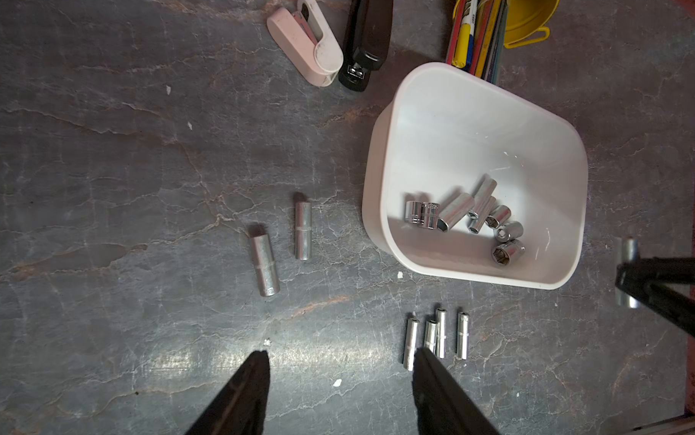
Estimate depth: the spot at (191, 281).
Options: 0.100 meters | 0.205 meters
0.205 meters
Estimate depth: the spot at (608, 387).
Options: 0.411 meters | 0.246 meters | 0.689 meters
0.411 meters
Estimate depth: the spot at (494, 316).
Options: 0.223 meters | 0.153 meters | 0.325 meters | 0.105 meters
0.325 meters
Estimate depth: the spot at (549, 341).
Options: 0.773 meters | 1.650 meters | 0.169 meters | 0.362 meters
0.362 meters
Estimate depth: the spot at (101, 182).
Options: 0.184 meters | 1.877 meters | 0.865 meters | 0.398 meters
0.184 meters
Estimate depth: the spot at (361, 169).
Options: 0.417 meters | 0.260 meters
0.260 meters
